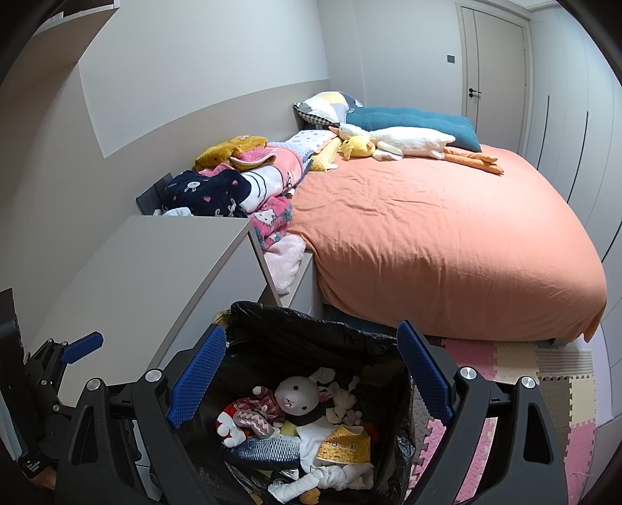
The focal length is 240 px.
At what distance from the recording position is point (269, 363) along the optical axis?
0.431 meters

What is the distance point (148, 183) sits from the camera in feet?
2.084

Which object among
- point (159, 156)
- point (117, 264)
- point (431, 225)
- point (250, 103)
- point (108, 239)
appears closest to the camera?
point (117, 264)

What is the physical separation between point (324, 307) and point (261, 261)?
0.585 meters

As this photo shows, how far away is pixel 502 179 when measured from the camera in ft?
3.279

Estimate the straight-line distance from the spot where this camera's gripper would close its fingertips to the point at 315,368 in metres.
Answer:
0.367

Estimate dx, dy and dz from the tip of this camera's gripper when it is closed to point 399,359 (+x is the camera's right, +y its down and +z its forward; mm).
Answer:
(126, 107, 179)

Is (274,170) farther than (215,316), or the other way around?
(274,170)

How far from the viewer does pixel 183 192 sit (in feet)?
2.013

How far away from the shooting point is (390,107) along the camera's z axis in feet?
5.300

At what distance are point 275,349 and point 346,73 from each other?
2.837m

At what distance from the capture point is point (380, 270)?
0.784m

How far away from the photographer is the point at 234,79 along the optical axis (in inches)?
34.99

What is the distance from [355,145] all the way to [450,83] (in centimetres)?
187.5

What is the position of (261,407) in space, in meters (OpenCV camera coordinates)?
(-0.100, 0.290, 0.400)

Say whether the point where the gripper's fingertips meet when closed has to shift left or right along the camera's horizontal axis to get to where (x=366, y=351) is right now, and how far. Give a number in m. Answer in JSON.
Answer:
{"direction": "right", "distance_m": 0.082}

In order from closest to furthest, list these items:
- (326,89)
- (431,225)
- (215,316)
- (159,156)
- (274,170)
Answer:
(215,316) → (159,156) → (431,225) → (274,170) → (326,89)

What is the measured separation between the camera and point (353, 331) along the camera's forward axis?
331 mm

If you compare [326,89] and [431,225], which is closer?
[431,225]

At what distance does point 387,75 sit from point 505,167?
1707 mm

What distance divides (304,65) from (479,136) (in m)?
2.124

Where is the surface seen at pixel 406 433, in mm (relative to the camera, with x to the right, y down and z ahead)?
(114, 209, 216)

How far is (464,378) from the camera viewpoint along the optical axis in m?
0.062

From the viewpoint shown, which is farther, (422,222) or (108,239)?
(422,222)

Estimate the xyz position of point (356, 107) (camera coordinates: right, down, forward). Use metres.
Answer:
(0.386, -1.338, 1.736)

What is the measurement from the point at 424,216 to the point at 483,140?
2.363m

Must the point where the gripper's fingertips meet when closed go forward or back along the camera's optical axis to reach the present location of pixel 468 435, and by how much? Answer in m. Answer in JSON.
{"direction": "back", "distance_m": 0.089}
